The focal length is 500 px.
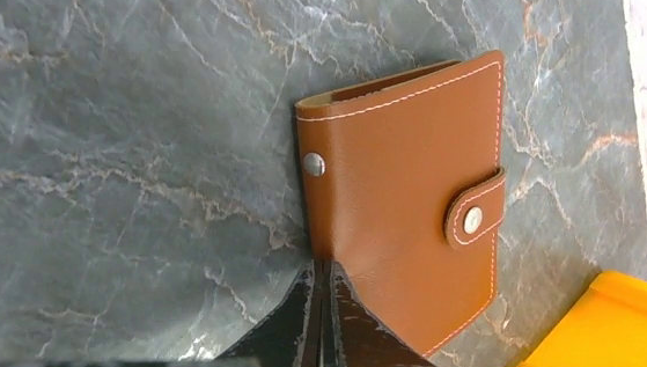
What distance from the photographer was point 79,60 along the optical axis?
0.100 m

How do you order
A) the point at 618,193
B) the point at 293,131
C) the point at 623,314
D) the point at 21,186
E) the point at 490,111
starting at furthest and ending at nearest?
the point at 618,193 → the point at 623,314 → the point at 490,111 → the point at 293,131 → the point at 21,186

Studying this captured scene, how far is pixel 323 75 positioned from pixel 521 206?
13.7cm

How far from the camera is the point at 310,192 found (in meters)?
0.139

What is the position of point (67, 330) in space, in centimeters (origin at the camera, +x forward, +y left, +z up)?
(11.1, 5.7, -3.3)

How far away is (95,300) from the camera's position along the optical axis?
0.373 ft

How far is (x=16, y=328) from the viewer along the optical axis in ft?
0.341

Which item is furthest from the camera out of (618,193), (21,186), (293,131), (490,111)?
(618,193)

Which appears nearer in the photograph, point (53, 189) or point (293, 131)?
point (53, 189)

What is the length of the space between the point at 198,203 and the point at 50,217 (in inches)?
1.31

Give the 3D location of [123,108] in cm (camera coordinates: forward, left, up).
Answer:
(10.8, 4.3, 1.6)

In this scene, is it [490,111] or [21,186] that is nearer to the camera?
[21,186]

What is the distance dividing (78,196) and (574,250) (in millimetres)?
270

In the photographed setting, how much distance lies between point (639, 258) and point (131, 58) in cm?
39.2

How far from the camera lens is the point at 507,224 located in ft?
0.746

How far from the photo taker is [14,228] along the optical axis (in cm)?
10.0

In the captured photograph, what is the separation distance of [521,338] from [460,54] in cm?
17.0

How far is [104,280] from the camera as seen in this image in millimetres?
114

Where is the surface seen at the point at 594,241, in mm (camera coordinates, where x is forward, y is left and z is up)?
(302, -166, -36)

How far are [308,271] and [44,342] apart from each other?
0.206ft

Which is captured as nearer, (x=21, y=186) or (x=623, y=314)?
(x=21, y=186)

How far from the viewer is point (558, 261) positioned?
27.5 centimetres

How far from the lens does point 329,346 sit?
0.276 feet
